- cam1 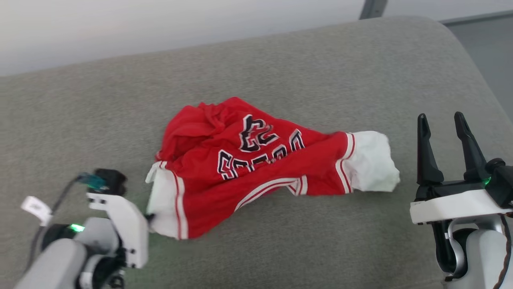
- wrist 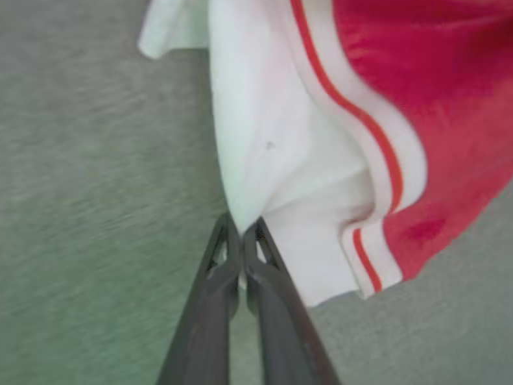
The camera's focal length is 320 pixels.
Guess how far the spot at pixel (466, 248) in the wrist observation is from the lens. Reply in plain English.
Close to 13.4 cm.
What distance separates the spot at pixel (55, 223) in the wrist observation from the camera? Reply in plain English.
I'd estimate 9.4 cm.
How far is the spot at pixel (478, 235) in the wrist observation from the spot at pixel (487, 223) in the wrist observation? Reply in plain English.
Roughly 0.6 cm.
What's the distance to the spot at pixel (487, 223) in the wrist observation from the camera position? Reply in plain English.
Depth: 13.5 cm.
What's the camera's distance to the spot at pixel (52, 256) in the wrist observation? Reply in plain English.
It's 9.5 cm away.
